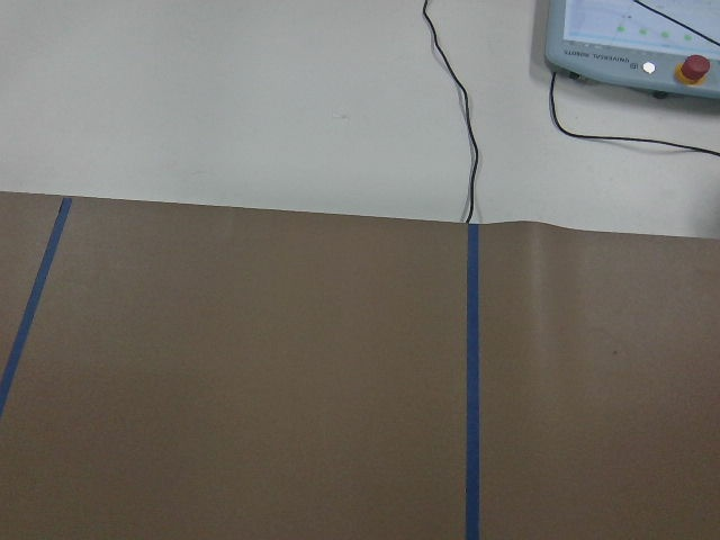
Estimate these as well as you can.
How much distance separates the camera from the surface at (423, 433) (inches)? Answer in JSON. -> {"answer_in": 16.8}
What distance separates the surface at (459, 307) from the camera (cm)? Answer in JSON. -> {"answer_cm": 46.5}
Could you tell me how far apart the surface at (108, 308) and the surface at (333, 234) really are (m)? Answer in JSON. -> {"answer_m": 0.216}
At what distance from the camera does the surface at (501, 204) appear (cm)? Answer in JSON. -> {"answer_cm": 62.3}
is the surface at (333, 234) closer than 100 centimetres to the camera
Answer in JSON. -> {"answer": true}
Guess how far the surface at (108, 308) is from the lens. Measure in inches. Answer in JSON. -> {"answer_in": 18.7}
